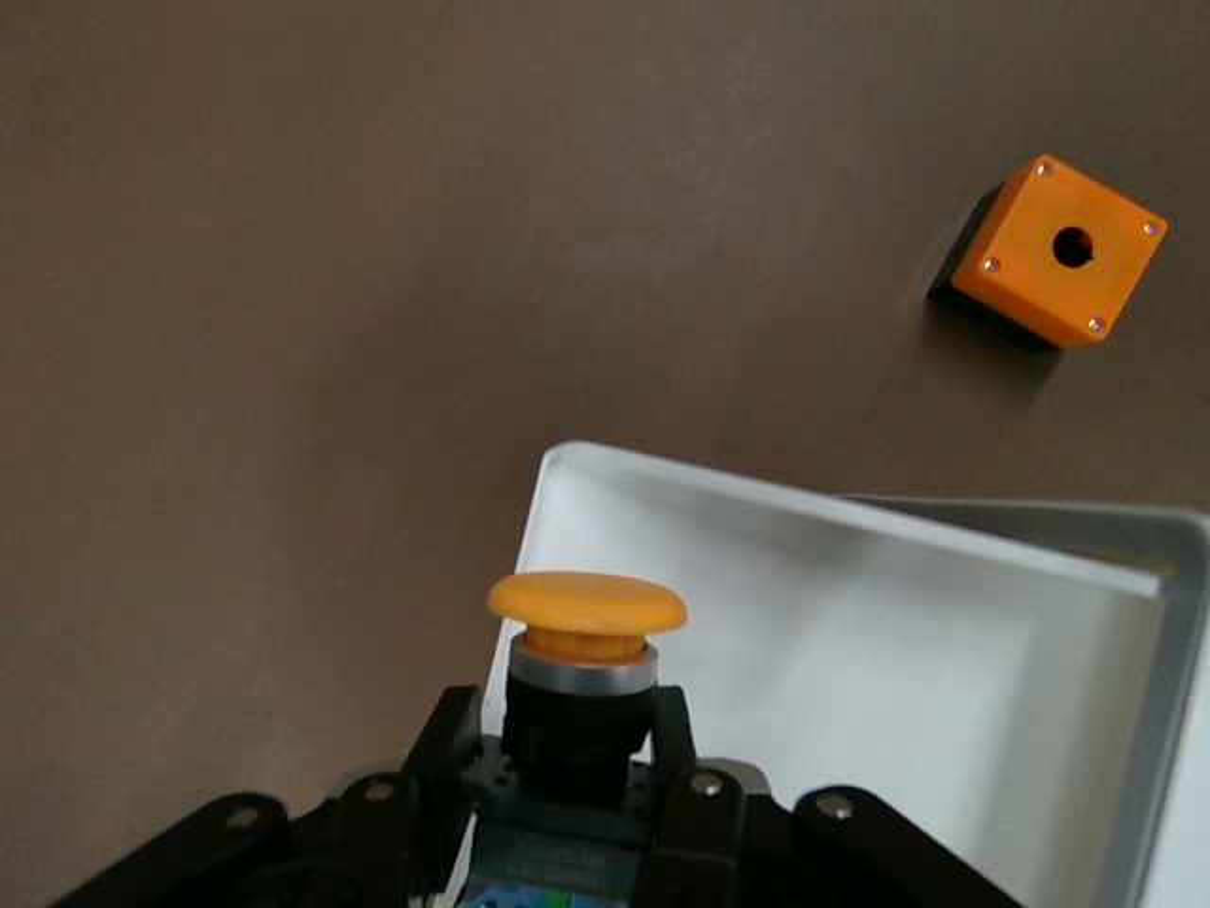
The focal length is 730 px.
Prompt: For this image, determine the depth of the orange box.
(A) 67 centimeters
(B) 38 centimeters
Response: B

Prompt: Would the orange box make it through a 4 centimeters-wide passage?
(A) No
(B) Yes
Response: A

